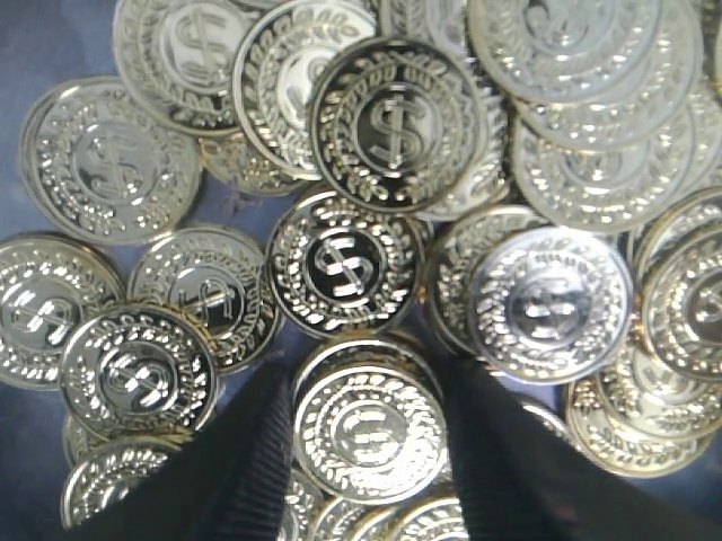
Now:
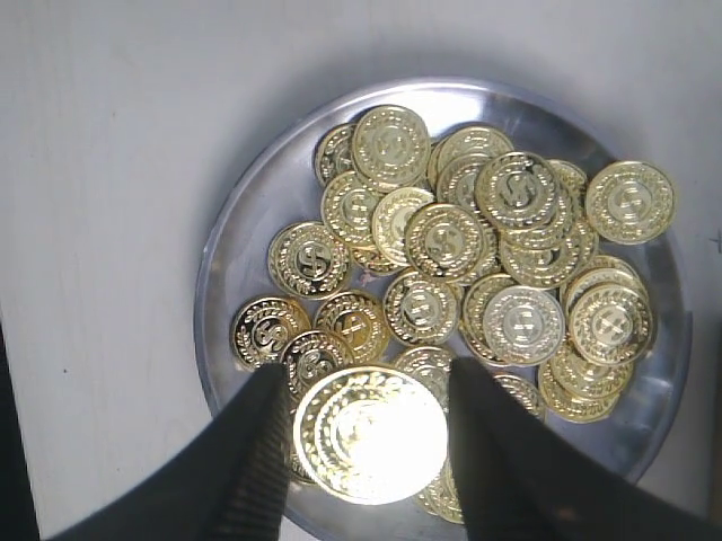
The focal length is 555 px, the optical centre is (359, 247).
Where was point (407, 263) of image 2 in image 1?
[316, 173]
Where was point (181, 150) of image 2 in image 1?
out of view
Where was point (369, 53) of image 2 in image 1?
out of view
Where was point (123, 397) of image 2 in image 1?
out of view
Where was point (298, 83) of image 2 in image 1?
out of view
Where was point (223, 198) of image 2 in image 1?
out of view
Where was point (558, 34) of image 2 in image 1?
out of view
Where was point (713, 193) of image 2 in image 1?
out of view
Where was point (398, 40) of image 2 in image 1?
out of view
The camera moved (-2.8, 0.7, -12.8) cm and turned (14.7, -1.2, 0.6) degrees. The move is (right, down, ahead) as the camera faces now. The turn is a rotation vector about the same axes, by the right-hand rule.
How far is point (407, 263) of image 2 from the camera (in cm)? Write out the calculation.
In image 1: (316, 173)
Lens distortion: small
Without the rotation = (316, 173) rotated by (-14.7, 1.2, -0.6) degrees = (328, 317)
Shift in x = 328 - 407 = -79 px
Pixels from centre = 328 - 359 = -31 px
Depth = (focal length * move right - pixels from centre * move ahead) / shift = (555 * (-2.8) - (-31) * (-12.8)) / (-79) = (-1554 - 396.8) / (-79) = -1950.8 / (-79) = 24.7 cm
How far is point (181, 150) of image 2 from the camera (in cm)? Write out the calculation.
In image 1: out of view, so can't triangulate
Depth by eye: about 25.6 cm
